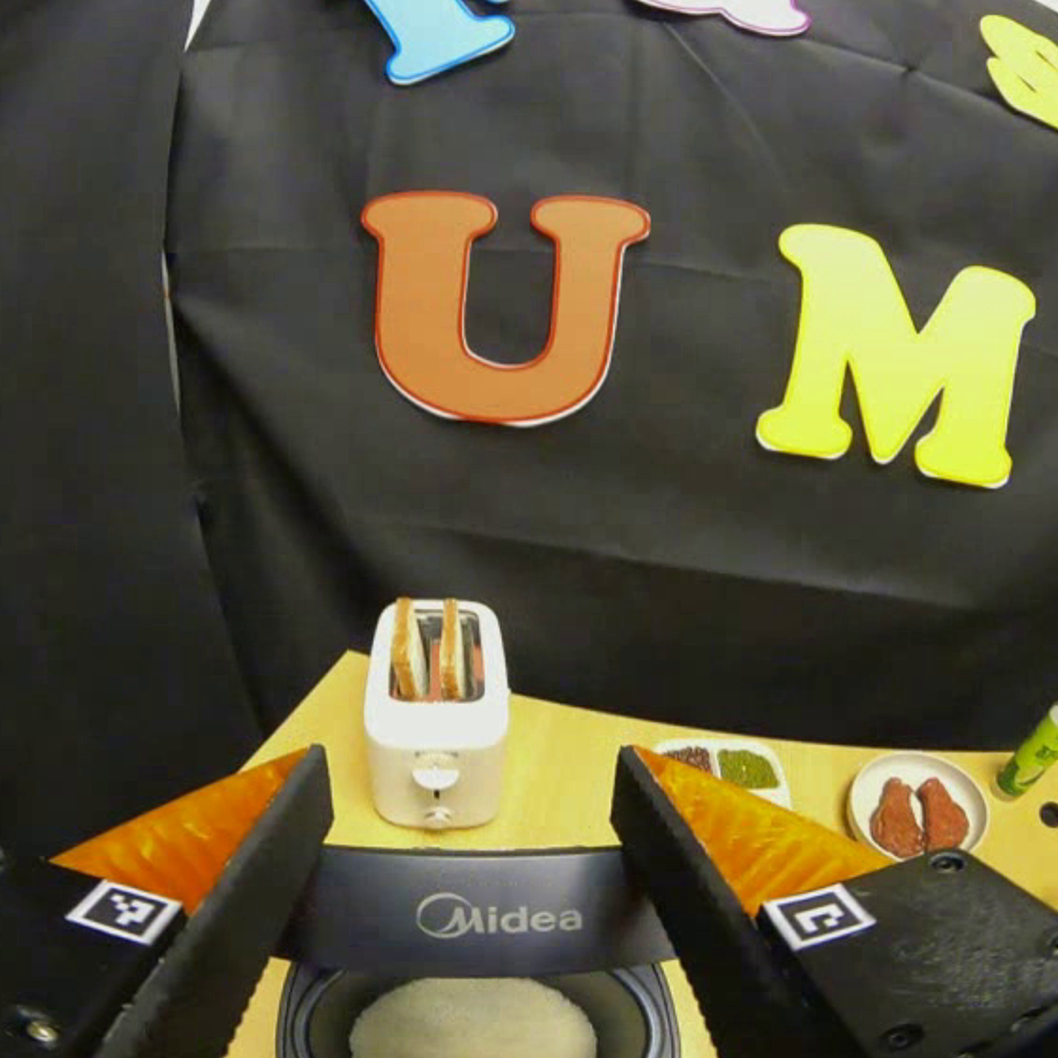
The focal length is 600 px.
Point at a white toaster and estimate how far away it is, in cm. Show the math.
Position in the image: (436, 717)
Endpoints: (364, 712), (508, 716)
Apparent span = √((508 − 364)² + (716 − 712)²) = 144 px
Real span ≈ 10.7 cm
Depth = focal length × real span ÷ apparent span = 600 × 10.7 ÷ 144 = 44.6 cm
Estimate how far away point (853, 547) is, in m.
0.601
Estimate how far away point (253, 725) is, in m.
0.879
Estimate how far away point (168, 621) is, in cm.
71.0
